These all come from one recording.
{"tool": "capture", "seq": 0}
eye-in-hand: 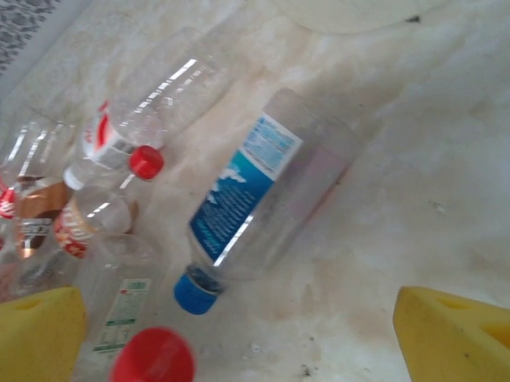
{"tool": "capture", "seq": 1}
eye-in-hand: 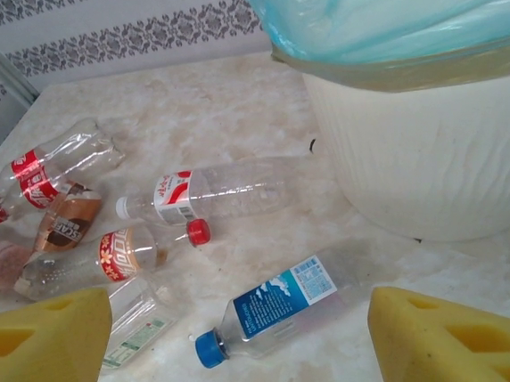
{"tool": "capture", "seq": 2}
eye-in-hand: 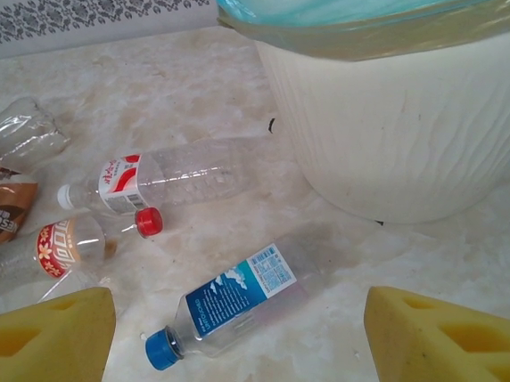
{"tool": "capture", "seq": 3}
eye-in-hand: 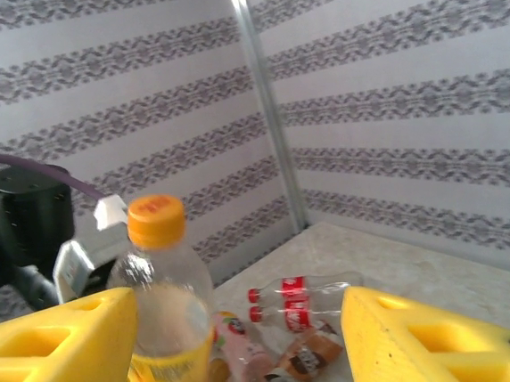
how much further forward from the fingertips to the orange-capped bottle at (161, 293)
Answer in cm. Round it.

The orange-capped bottle at (161, 293) is 8 centimetres ahead.

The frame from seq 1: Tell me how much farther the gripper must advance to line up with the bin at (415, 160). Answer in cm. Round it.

16 centimetres or so.

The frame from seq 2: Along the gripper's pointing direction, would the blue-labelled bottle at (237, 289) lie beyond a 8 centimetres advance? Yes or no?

yes

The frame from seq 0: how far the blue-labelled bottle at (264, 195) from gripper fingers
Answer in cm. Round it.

My estimate: 11 centimetres.

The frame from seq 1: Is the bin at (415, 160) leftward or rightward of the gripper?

Confirmed: right.

